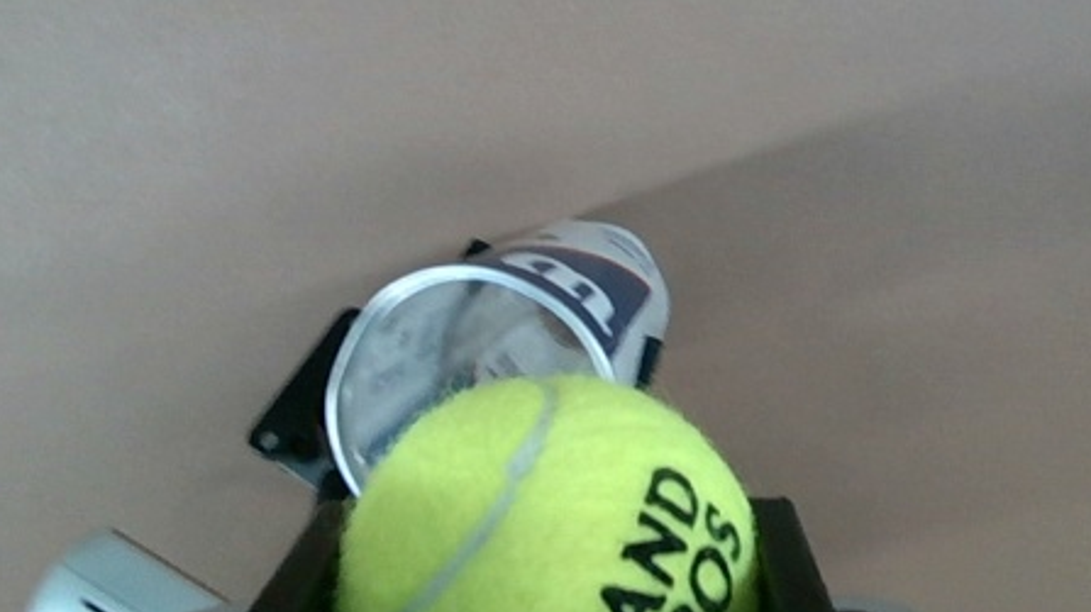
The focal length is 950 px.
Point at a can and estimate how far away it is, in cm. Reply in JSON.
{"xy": [567, 298], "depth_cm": 26.3}
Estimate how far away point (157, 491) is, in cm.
48.7
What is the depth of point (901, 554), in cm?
46.6
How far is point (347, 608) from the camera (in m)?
0.128
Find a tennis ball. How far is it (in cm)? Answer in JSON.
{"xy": [550, 581], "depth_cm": 11.5}
